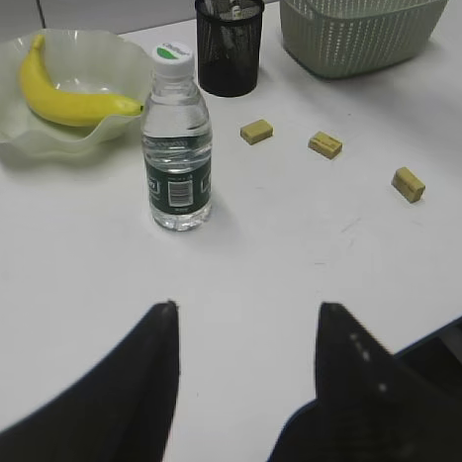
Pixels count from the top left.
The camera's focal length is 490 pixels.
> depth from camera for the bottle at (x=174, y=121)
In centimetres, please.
36 cm.
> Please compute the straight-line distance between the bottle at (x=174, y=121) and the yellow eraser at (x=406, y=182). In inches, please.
10 in.
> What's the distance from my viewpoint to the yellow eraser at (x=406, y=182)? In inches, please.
19 in.
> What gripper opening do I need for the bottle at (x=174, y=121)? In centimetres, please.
5 cm.
